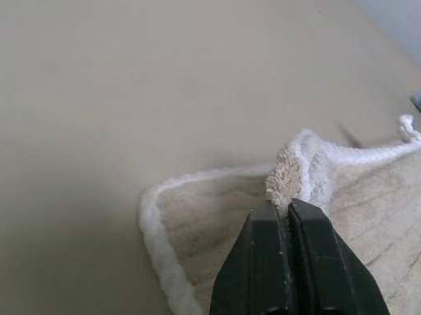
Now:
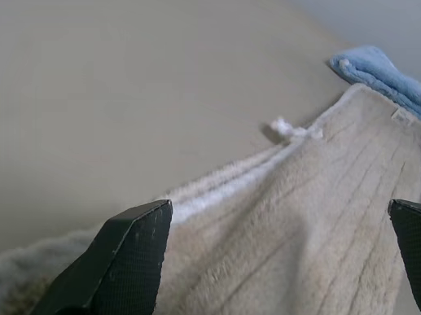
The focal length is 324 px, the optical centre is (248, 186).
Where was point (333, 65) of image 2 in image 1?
[417, 102]
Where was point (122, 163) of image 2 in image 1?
[246, 132]
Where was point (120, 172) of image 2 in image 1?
[244, 137]
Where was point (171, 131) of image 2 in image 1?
[278, 121]
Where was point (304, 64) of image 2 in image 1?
[390, 96]
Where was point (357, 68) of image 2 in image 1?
out of view
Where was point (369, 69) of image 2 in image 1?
out of view
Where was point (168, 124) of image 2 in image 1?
[276, 116]
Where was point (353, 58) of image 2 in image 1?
out of view
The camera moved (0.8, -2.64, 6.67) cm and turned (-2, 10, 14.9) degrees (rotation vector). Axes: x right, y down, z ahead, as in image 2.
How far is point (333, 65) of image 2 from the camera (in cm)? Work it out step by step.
Same point in image 1: (417, 102)
Lens distortion: small
Corrected for the turn = (417, 102) rotated by (2, -10, -14.9) degrees = (326, 64)
Disparity in x = 326 − 333 = -7 px, too small to triangulate
Depth ≈ 45.6 cm
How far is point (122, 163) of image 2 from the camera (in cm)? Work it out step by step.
Same point in image 1: (246, 132)
Lens distortion: small
Corrected for the turn = (246, 132) rotated by (2, -10, -14.9) degrees = (173, 129)
Disparity in x = 173 − 122 = 51 px
Pixels from centre = 173 − 248 = -75 px
Depth = (focal length × move right − pixels from centre × move ahead) ÷ disparity = (324 × 0.8 − (-75) × 6.67) ÷ 51 = (259.2 − (-500.25)) ÷ 51 = 759.45 ÷ 51 = 14.9 cm
